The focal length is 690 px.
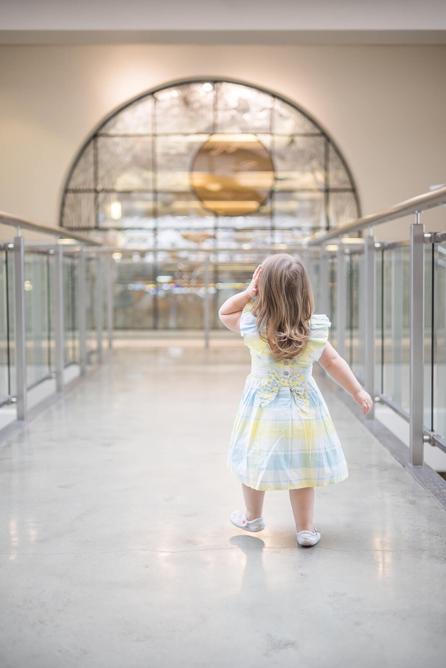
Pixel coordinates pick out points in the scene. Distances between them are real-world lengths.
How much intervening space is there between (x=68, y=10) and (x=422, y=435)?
31.2ft

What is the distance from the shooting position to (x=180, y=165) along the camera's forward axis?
11.9 meters

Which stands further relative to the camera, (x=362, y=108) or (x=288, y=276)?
(x=362, y=108)

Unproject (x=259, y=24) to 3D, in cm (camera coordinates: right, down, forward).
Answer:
(54, -457, 1018)

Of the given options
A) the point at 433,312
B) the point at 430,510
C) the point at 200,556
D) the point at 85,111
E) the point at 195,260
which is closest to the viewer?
the point at 200,556

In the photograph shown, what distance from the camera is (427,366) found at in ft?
9.84

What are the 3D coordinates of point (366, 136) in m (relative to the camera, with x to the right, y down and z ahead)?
(2.39, -3.29, 11.51)

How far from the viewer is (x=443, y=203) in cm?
252

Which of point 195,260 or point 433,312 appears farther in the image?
point 195,260

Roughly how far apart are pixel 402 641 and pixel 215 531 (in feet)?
2.66

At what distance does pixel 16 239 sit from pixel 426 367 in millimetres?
2278

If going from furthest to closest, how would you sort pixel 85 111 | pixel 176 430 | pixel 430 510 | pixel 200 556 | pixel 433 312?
pixel 85 111
pixel 176 430
pixel 433 312
pixel 430 510
pixel 200 556

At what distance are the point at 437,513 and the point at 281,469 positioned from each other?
2.08ft

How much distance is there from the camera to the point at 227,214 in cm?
1200

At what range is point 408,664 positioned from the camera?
1.38 metres

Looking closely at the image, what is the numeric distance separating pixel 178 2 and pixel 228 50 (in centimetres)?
156

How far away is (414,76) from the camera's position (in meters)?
11.5

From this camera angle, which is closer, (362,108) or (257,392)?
(257,392)

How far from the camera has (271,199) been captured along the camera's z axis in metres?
11.9

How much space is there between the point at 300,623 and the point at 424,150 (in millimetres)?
11114

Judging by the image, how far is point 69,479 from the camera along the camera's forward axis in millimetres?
2748

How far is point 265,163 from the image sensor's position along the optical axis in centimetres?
1184

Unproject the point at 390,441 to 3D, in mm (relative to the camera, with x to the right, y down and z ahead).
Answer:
(812, 519, 3339)
